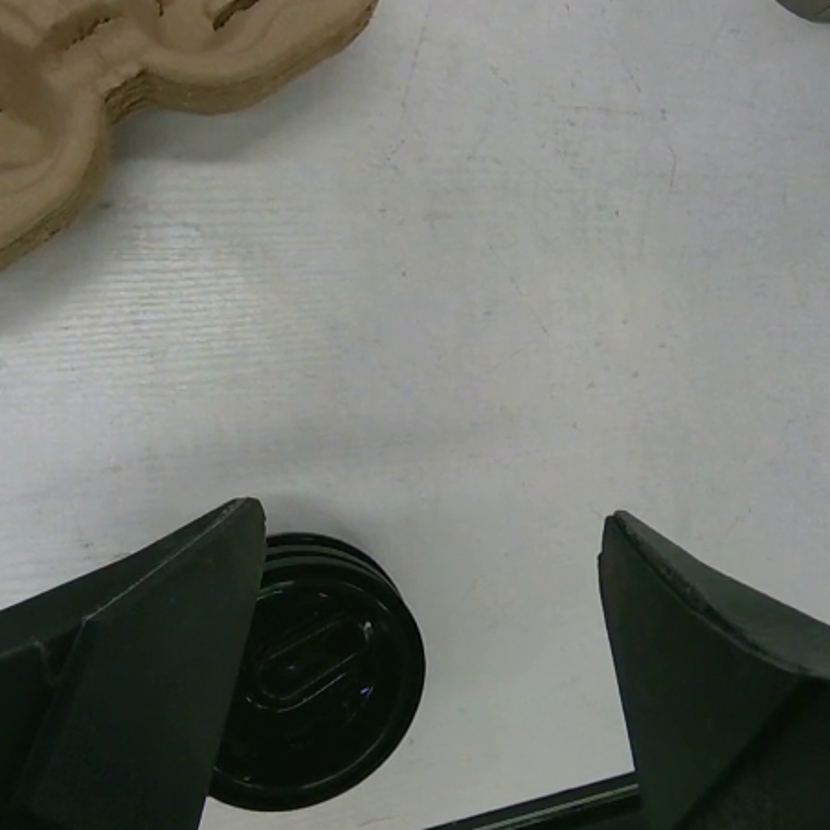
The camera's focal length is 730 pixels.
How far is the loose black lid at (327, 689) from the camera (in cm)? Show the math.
Actual span ≈ 9.0 cm
Edge pixels: (300, 807), (360, 551)
Apparent span = √((360 - 300)² + (807 - 551)²) = 263 px
Distance from the camera = focal length · actual span / apparent span = 730 · 9.0 / 263 = 25.0 cm
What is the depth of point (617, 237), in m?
0.331
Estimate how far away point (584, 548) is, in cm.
33.5
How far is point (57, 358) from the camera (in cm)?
25.8
